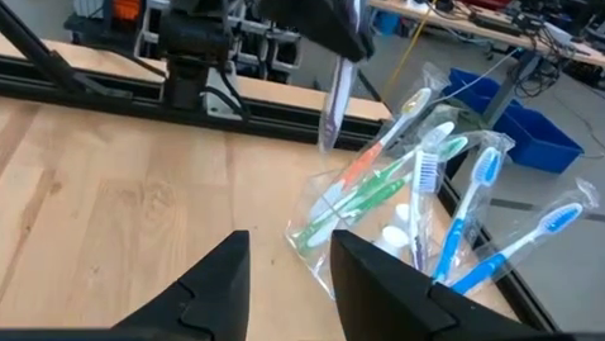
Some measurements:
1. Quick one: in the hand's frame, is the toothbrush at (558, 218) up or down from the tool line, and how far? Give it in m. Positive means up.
-0.081
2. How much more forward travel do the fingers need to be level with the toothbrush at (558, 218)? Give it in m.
0.178
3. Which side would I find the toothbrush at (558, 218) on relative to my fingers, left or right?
right
